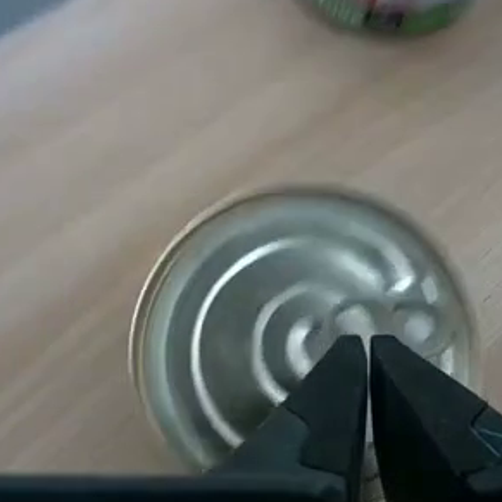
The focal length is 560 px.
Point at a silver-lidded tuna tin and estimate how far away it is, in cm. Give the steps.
Location: (302, 266)
Endpoints: (129, 361), (448, 264)
Apparent size = sqrt((448 - 129)^2 + (361 - 264)^2) = 333 px
Physical size ≈ 8.2 cm
Distance from the camera = focal length * physical size / apparent size = 560 * 8.2 / 333 = 13.8 cm
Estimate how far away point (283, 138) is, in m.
0.199
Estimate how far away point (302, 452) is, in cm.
6.2
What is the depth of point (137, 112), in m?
0.198
